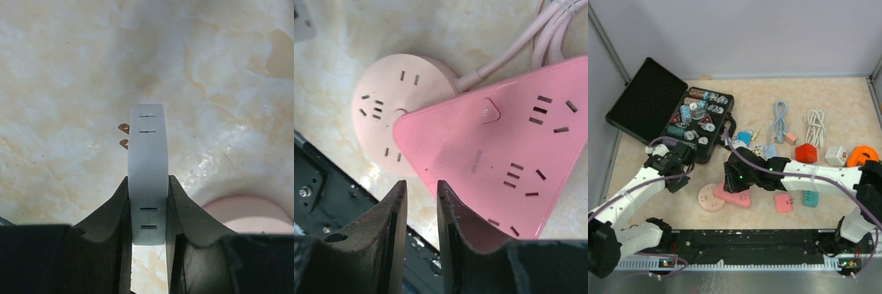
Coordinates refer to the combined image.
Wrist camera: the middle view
<question>Is the gripper's aim off the pink triangular socket at (513, 141) by no more than 1 inch? Answer yes or no.</question>
<answer>no</answer>
<question>Measure how far the round pale pink socket at (387, 104) is from the gripper's fingertips.</question>
<answer>4 inches</answer>
<question>How far does the arm still need to advance before the fingertips are even with the pink triangular socket at (513, 141)?</question>
<answer>1 inch</answer>
